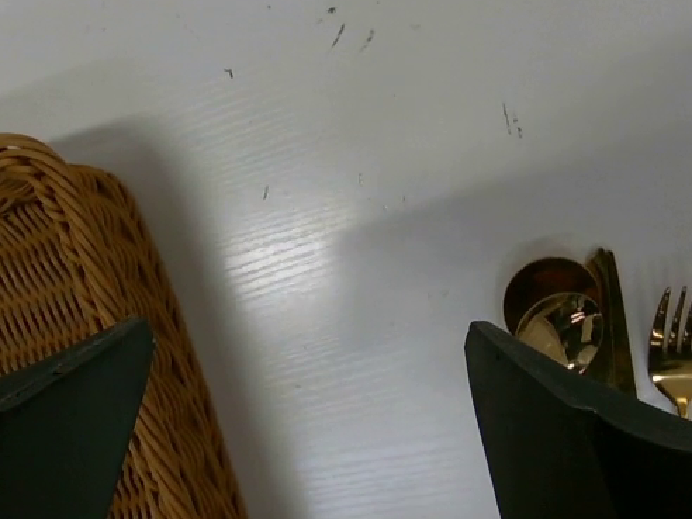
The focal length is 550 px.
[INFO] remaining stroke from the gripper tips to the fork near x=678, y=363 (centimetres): 4
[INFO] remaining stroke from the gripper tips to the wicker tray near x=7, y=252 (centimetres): 11
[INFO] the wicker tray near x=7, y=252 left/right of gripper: left
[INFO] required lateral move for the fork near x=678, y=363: right
